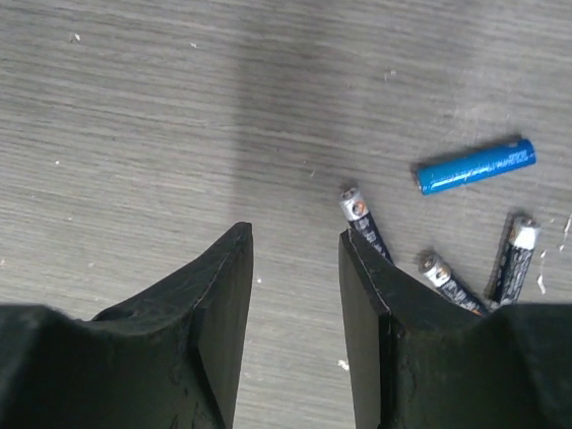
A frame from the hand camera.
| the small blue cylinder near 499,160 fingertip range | 80mm |
